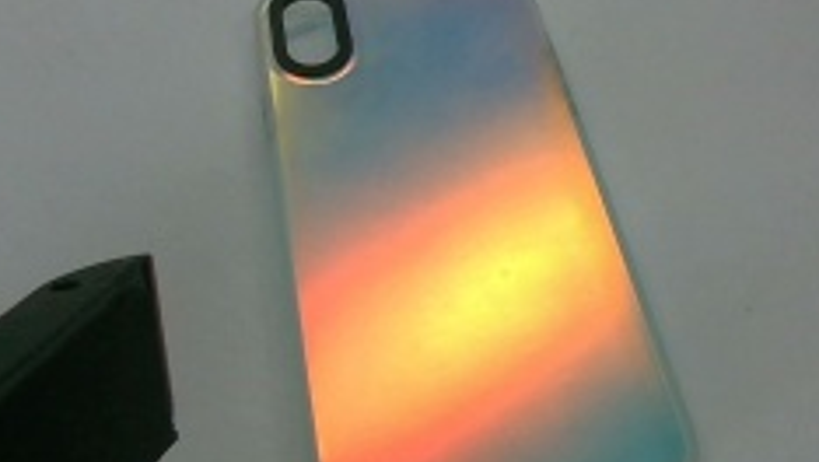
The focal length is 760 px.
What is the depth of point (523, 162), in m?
0.19
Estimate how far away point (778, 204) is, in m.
0.19
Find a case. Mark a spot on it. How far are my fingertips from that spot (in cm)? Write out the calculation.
Where the fingertips would meet: at (527, 278), depth ≈ 11.4 cm
Case: at (474, 281), depth ≈ 17.1 cm
Forward = object depth - fingertip depth = 17.1 - 11.4 = 5.7 cm
Right of the fingertips ≈ -0.7 cm
Down from the fingertips ≈ 0.5 cm
Total distance = √(forward² + right² + down²) = √(5.7² + (-0.7)² + 0.5²) = 5.8 cm
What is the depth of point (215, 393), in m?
0.15
